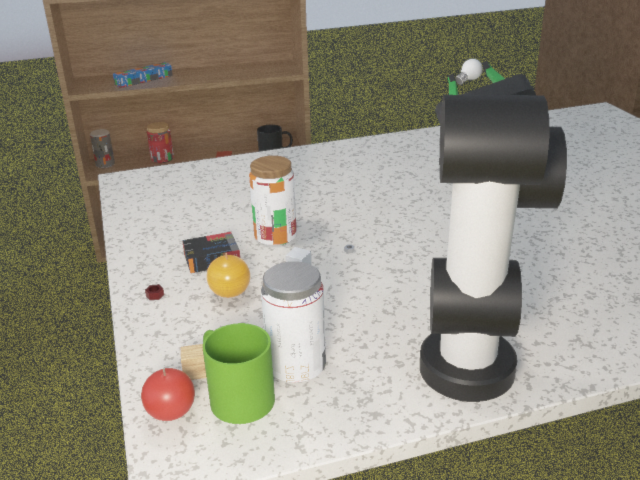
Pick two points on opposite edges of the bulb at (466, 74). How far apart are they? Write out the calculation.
Physical size ≈ 4.5 cm
Edge pixels: (458, 83), (479, 62)
Size in pixels = sqrt((479 - 458)^2 + (83 - 62)^2) = 30 px
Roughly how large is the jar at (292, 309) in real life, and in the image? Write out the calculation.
Physical size ≈ 16.1 cm
Edge pixels: (291, 261), (295, 382)
Size in pixels = sqrt((295 - 291)^2 + (382 - 261)^2) = 121 px
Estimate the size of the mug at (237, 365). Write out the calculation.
Physical size ≈ 12.4 cm
Edge pixels: (235, 324), (242, 423)
Size in pixels = sqrt((242 - 235)^2 + (423 - 324)^2) = 99 px
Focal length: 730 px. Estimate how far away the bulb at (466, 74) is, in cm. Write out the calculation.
Distance = focal length * physical size / size in pixels = 730 * 4.5 / 30 = 109.5 cm
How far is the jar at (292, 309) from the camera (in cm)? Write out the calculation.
Distance = focal length * physical size / size in pixels = 730 * 16.1 / 121 = 97.1 cm
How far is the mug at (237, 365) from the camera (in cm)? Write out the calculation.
Distance = focal length * physical size / size in pixels = 730 * 12.4 / 99 = 91.4 cm
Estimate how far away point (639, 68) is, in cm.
206.1
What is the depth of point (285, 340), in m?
0.937
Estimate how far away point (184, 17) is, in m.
2.432
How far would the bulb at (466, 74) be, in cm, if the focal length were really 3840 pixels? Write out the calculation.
Distance = focal length * physical size / size in pixels = 3840 * 4.5 / 30 = 576.0 cm
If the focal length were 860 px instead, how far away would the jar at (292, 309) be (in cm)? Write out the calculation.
Distance = focal length * physical size / size in pixels = 860 * 16.1 / 121 = 114.4 cm
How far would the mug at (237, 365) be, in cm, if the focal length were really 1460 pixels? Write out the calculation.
Distance = focal length * physical size / size in pixels = 1460 * 12.4 / 99 = 182.9 cm
